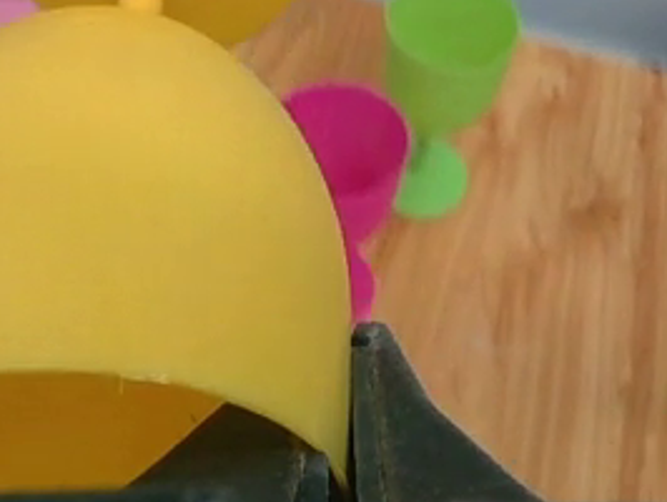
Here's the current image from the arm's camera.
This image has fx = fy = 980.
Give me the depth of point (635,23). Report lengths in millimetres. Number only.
846
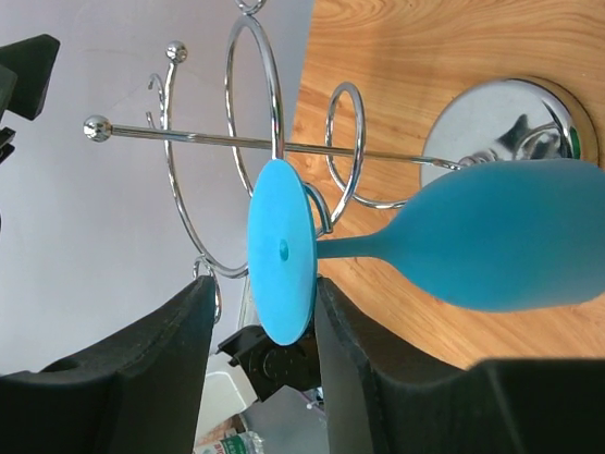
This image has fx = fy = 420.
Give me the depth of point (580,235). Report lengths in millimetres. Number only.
197
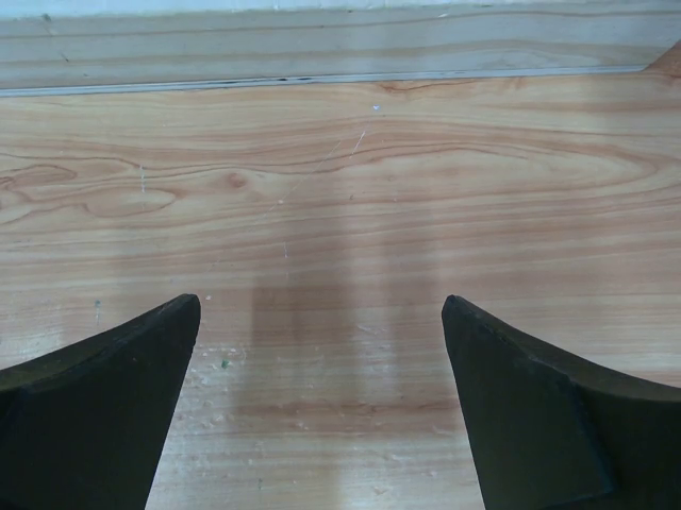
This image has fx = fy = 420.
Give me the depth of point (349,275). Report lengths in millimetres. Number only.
201
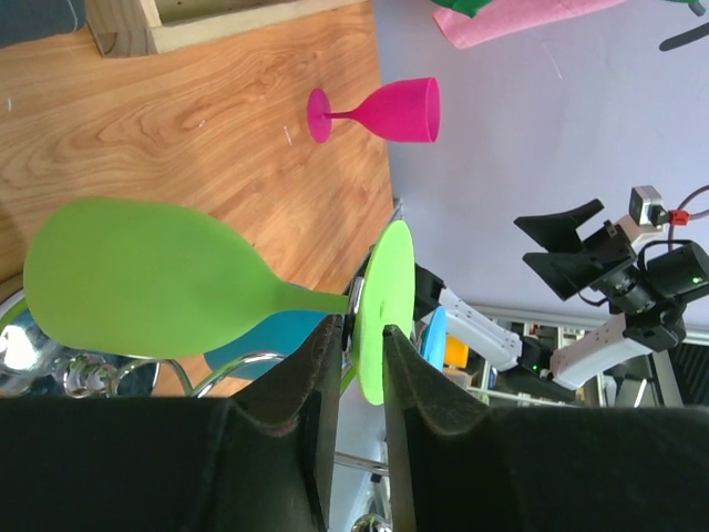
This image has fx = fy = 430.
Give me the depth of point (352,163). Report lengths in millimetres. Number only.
751
